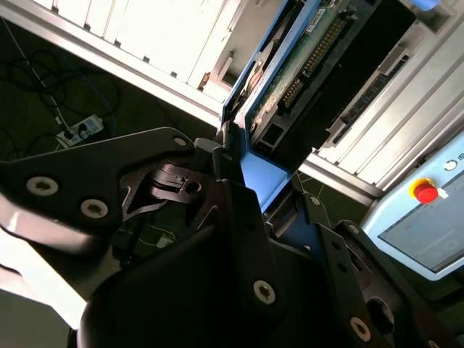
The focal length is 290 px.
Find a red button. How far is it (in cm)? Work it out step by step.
Location: (425, 193)
Edge pixels: (418, 185), (433, 200)
Apparent size = sqrt((433 - 418)**2 + (200 - 185)**2) = 21 px
Physical size ~ 3.0 cm
Depth = focal length * physical size / apparent size = 290 * 3.0 / 21 = 41.4 cm
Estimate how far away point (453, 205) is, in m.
0.450
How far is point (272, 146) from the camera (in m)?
0.127
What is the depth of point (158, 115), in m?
1.274
